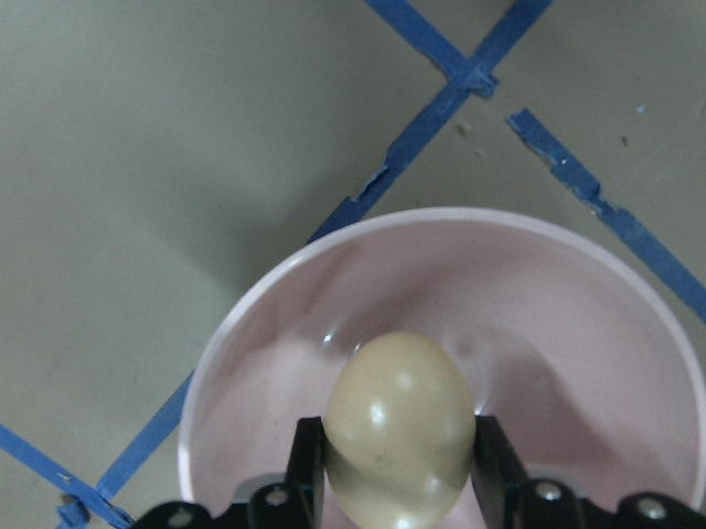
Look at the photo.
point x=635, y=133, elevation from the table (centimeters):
0.0
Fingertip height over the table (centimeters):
5.8
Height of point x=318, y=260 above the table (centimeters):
3.2
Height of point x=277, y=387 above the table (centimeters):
2.1
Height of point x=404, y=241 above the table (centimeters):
2.4
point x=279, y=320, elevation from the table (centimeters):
2.6
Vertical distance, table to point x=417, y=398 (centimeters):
7.2
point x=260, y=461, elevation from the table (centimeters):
3.3
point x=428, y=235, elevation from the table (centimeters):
2.4
